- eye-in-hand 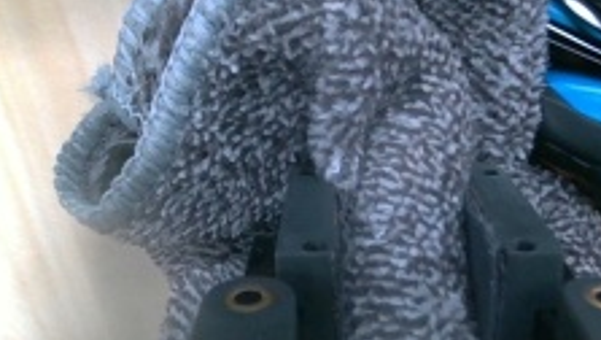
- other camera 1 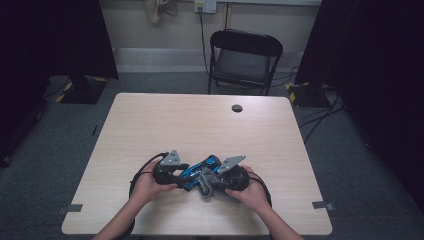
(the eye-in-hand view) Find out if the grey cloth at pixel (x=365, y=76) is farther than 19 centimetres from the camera Nope.
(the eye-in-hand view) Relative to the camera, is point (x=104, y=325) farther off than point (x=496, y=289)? Yep.
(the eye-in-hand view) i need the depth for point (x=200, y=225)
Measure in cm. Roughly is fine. 8 centimetres.
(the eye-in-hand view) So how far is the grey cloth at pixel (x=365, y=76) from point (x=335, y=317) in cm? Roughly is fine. 3 centimetres.
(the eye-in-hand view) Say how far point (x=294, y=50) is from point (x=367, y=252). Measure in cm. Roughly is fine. 3 centimetres.
